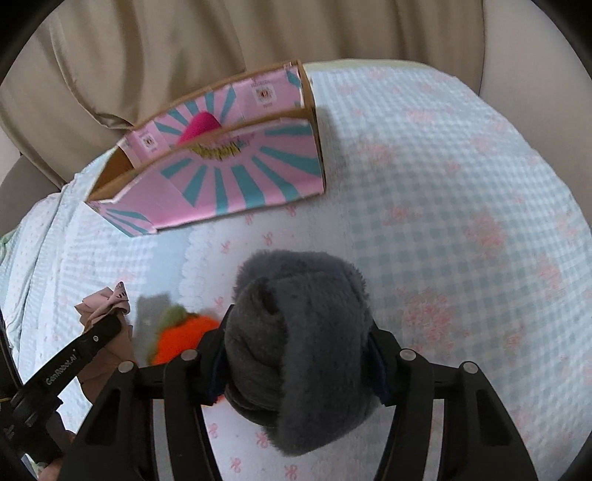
**what is distance of the surface at (263, 285) to the camera**
0.087 m

**Of the surface at (151, 320) and the surface at (408, 324), which is a longer way from the camera?**
The surface at (151, 320)

**Depth estimate for the surface at (178, 208), please.**
0.233 m

**Compute the depth of the surface at (379, 86) in camera coordinates.**
0.336 m

**Could you check if the surface at (453, 269) is closer to the camera than 0.3 m?**
Yes

**how far away is the surface at (453, 269) from the surface at (235, 195)**
0.221 m

**What's the z-distance of the surface at (235, 195) from the camera?**
0.224 m

**How far would I have to move to get from the surface at (408, 324) to the surface at (379, 86) in a straight line?**
0.426 m

